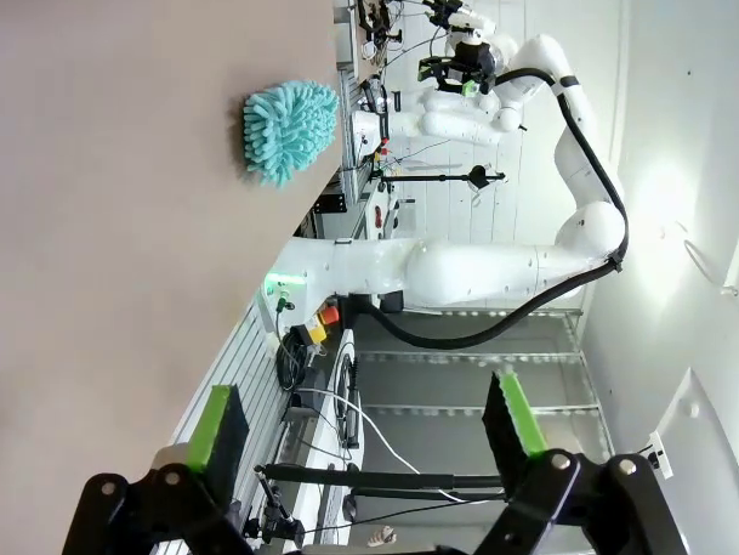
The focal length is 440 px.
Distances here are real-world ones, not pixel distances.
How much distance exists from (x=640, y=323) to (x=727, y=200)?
4.442 ft

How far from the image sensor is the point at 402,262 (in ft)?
2.73

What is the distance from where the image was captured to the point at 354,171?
1989 mm

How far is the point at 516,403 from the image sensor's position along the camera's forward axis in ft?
0.40

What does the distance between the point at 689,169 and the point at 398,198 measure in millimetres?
2422

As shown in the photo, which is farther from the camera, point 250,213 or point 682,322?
point 682,322

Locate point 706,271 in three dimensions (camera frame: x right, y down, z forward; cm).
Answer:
(216.8, -4.0, 224.1)

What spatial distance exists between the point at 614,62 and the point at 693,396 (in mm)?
2633

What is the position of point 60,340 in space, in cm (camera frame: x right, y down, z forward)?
(-17.3, 3.5, 20.2)

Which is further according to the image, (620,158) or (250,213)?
(620,158)

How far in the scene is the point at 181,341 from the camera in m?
0.34

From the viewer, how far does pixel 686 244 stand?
2.45 metres

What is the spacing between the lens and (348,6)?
1.45m

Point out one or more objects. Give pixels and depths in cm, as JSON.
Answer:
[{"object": "duster", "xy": [290, 129], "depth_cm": 45.9}]

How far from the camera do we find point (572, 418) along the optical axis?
3.60 m

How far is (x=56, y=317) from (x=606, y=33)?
3873 mm

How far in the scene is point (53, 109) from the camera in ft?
0.61

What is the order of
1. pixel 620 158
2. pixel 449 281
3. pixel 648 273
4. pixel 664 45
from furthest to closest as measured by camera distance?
pixel 620 158 > pixel 648 273 > pixel 664 45 > pixel 449 281
